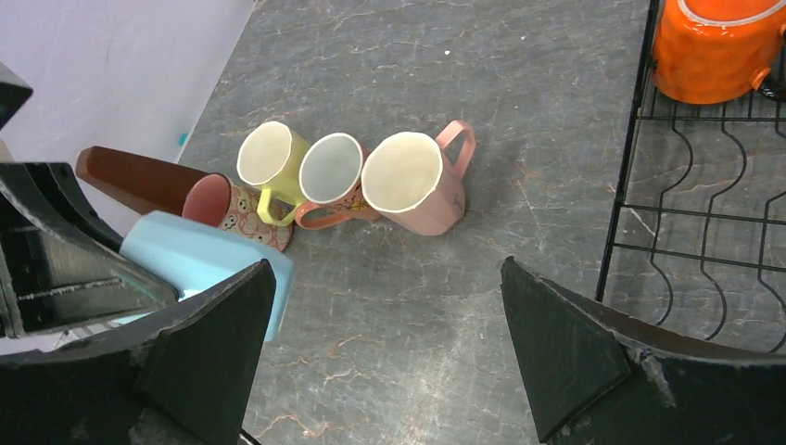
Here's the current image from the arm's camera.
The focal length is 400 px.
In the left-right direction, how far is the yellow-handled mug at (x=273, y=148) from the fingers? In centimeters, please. left by 13.7
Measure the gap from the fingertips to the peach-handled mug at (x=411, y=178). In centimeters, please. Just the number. 25.4
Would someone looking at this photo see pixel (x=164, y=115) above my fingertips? yes
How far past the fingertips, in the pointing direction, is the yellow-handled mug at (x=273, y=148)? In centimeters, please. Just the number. 28.6
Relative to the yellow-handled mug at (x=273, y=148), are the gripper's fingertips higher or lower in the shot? lower
